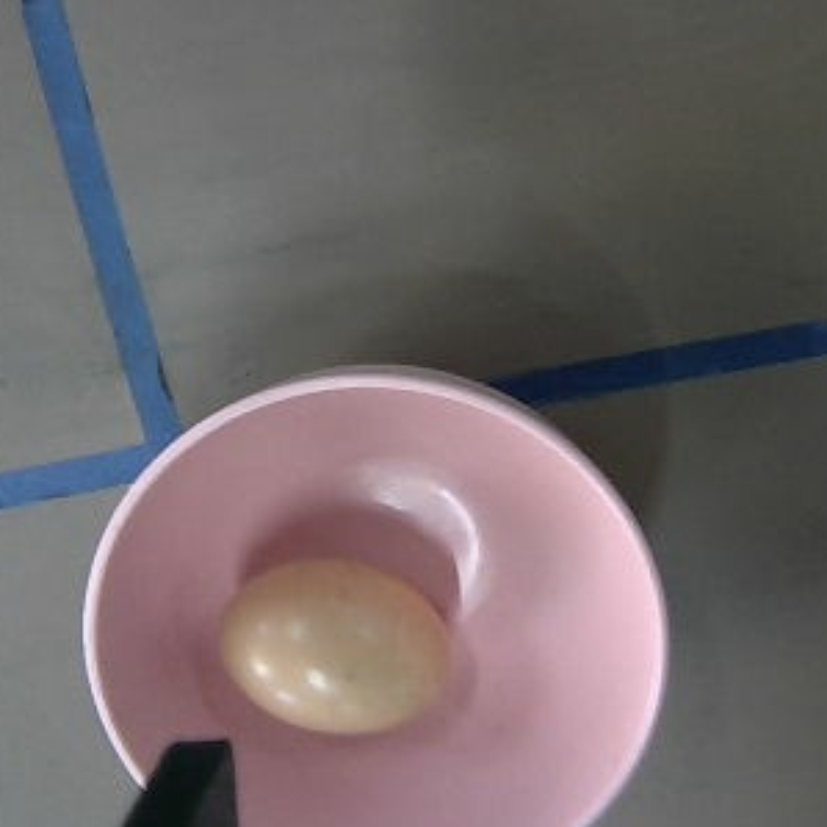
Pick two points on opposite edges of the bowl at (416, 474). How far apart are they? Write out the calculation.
Physical span ≈ 13.5 cm
Opposite edges: (162, 457), (601, 811)
Span in the image = √((601 − 162)² + (811 − 457)²) = 564 px
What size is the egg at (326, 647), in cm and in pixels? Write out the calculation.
Physical span ≈ 5.8 cm
Opposite edges: (222, 647), (446, 647)
Span in the image = 446 − 222 = 224 px
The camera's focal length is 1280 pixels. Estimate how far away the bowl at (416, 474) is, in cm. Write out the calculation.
Depth = focal length × physical span ÷ span in the image = 1280 × 13.5 ÷ 564 = 30.6 cm
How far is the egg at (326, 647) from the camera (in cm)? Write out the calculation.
Depth = focal length × physical span ÷ span in the image = 1280 × 5.8 ÷ 224 = 33.1 cm
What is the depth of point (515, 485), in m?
0.328
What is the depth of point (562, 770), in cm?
32.0
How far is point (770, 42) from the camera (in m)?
0.316
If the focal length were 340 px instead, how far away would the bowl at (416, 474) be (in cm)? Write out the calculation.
Depth = focal length × physical span ÷ span in the image = 340 × 13.5 ÷ 564 = 8.1 cm
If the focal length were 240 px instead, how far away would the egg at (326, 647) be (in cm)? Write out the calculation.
Depth = focal length × physical span ÷ span in the image = 240 × 5.8 ÷ 224 = 6.2 cm
